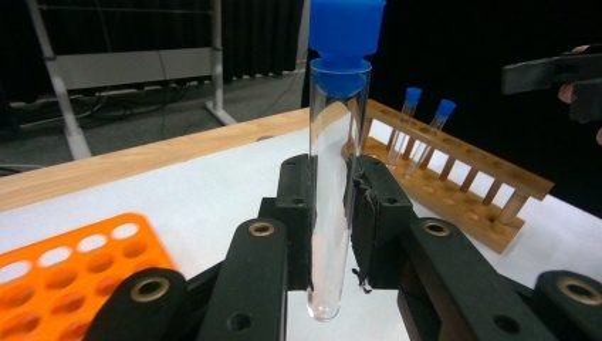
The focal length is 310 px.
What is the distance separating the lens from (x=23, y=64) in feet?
5.25

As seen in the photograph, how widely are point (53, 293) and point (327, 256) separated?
197 mm

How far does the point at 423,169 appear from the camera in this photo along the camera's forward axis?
436 mm

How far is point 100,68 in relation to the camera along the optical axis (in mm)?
1426

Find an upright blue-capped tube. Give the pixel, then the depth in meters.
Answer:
(334,186), 0.077 meters

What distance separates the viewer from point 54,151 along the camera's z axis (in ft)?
4.60

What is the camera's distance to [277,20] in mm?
2366

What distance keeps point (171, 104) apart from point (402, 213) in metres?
2.08

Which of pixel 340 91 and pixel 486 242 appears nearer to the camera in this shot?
pixel 340 91

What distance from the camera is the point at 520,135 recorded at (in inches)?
32.75

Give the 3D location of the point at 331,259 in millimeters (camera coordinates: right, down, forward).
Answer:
(9, 26, 91)

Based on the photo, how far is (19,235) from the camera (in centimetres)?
27.8

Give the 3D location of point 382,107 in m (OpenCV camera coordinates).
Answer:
(0.112, -0.088, 0.423)

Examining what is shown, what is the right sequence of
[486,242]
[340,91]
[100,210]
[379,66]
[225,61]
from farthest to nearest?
[225,61] → [379,66] → [486,242] → [100,210] → [340,91]

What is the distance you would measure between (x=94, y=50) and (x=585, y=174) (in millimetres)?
2091

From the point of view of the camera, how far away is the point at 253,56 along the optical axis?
2.37 metres

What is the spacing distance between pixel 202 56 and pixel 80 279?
1.71 m

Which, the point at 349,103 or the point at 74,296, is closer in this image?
the point at 349,103
